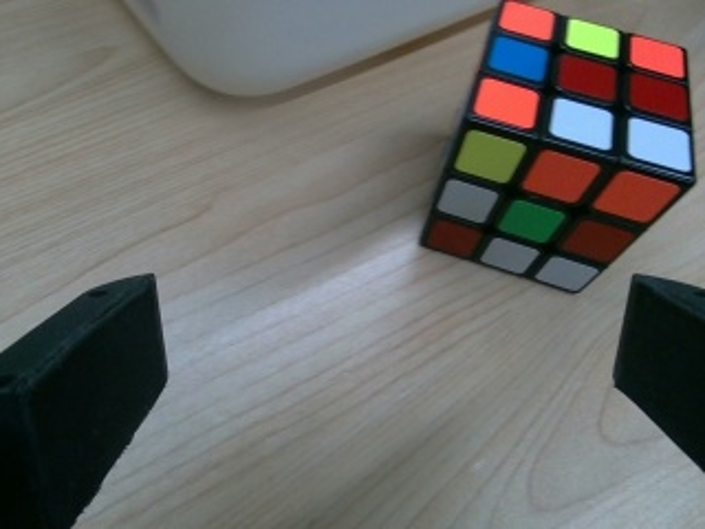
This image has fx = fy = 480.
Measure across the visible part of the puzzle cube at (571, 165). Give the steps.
Actual size ~ 7.6 cm
Edge pixels: (536, 279), (614, 28)
Size in the image = sqrt((614 - 536)**2 + (279 - 28)**2) = 263 px
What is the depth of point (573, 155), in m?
0.114
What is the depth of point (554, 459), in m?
0.132
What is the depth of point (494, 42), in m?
0.129
